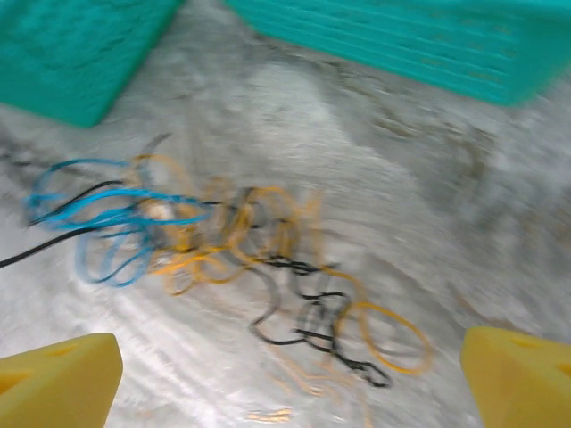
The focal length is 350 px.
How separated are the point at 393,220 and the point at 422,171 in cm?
3.2

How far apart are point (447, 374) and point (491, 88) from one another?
0.138 m

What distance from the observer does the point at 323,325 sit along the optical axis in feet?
0.605

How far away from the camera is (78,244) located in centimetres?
26.2

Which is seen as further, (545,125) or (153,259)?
(153,259)

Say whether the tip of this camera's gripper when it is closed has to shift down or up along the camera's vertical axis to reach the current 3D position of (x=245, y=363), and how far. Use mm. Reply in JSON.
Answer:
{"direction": "down", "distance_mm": 47}

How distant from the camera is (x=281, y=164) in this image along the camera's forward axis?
222 mm

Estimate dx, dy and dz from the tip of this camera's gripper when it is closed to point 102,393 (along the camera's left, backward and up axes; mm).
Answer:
(47, 7, -10)

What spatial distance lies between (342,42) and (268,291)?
0.485 feet

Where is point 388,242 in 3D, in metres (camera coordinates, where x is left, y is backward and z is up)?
(-0.054, -0.186, -0.015)

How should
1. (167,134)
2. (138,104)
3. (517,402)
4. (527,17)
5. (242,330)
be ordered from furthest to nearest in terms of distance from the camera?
1. (138,104)
2. (167,134)
3. (242,330)
4. (527,17)
5. (517,402)

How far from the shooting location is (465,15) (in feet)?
0.393

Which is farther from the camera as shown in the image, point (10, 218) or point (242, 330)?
point (10, 218)

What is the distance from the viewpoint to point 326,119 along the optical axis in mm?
221

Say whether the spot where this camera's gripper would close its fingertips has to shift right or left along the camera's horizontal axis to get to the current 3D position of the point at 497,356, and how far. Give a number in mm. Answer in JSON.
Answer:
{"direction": "right", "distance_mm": 48}

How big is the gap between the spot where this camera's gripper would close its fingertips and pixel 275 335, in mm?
104

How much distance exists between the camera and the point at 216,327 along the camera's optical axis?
205 mm

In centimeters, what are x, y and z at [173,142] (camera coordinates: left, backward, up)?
(8.4, -25.9, 5.4)

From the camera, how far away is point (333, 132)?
21.6 centimetres

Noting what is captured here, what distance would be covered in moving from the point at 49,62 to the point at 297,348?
239 mm

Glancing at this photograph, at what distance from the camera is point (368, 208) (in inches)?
7.67

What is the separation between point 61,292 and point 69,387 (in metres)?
0.216

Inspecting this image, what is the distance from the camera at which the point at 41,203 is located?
11.40 inches

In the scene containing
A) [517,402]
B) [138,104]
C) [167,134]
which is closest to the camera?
[517,402]

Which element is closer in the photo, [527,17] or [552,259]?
[527,17]

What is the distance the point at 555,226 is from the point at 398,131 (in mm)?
91

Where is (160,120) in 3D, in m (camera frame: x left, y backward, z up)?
(0.098, -0.270, 0.073)
